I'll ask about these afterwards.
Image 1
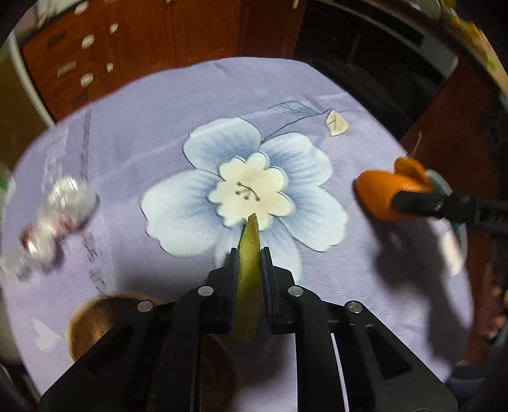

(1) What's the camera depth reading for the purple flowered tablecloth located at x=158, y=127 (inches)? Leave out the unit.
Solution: 6.9
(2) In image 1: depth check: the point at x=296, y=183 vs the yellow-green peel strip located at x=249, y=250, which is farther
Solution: point at x=296, y=183
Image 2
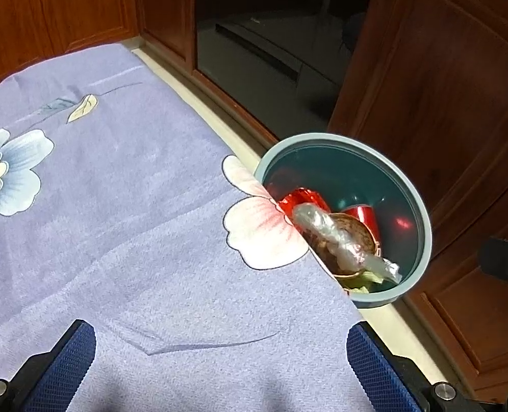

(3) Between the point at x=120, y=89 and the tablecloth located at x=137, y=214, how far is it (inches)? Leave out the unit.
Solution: 7.6
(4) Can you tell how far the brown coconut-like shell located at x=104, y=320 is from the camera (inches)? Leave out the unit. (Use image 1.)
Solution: 3.8
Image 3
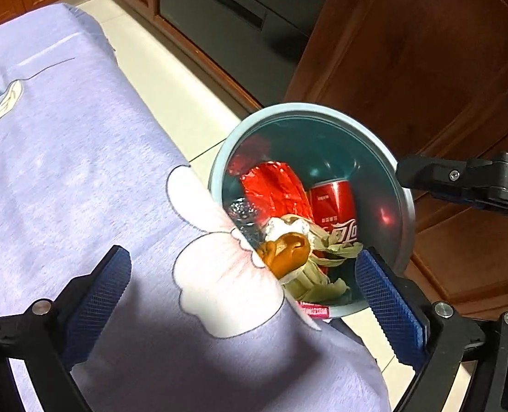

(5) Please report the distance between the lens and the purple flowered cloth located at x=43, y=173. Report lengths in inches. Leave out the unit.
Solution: 6.5
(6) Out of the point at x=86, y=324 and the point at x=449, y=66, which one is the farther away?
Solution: point at x=449, y=66
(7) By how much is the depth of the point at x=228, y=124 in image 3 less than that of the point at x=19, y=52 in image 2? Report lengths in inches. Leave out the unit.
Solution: 4.8
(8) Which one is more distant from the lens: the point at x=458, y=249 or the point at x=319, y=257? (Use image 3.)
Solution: point at x=458, y=249
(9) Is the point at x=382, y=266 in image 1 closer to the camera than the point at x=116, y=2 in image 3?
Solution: Yes
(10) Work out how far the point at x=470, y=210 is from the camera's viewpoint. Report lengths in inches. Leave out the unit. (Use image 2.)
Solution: 18.3
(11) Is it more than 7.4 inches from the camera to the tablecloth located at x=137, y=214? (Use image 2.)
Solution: Yes
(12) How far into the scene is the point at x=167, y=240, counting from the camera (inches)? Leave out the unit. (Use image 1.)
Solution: 5.1
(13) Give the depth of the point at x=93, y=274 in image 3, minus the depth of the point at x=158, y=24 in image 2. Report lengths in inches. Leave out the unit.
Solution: -39.8
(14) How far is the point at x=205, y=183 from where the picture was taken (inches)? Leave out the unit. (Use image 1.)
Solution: 6.0
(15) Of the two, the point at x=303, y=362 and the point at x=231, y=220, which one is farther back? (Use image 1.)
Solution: point at x=231, y=220
